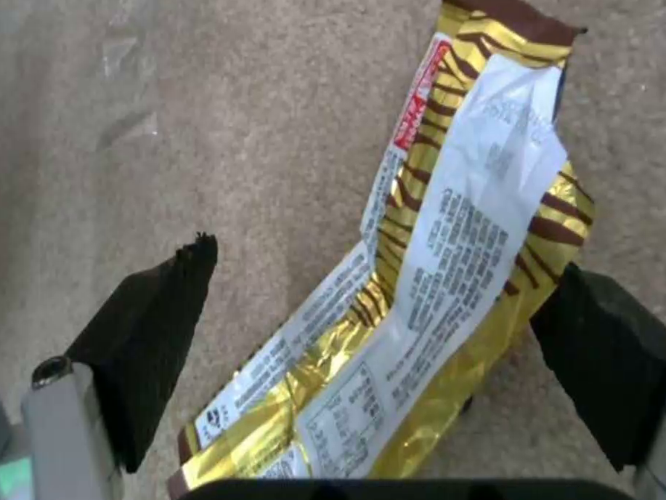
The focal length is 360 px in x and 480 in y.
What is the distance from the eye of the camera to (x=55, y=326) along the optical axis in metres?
0.225

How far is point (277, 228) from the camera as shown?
177mm

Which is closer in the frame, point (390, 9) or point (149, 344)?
point (149, 344)

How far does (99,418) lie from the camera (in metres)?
0.069

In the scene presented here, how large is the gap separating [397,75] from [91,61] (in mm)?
227

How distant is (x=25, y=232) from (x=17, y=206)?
0.021 metres

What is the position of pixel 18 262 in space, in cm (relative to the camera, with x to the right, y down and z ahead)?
(-22.3, 0.7, 24.8)

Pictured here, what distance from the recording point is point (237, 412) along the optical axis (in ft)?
0.517

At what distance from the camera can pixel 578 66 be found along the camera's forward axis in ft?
0.451

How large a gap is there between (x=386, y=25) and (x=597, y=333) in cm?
13.6

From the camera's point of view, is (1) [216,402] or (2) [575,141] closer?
(2) [575,141]

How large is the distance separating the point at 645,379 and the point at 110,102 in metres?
0.289

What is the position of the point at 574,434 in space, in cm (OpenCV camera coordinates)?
(8.3, 4.8, 12.1)

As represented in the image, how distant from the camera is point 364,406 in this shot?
0.441ft

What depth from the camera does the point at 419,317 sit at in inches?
4.83

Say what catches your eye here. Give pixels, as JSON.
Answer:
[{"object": "yellow-black wrapper", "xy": [435, 277]}]

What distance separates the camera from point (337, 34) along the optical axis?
181 mm

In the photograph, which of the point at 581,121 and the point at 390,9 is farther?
the point at 390,9
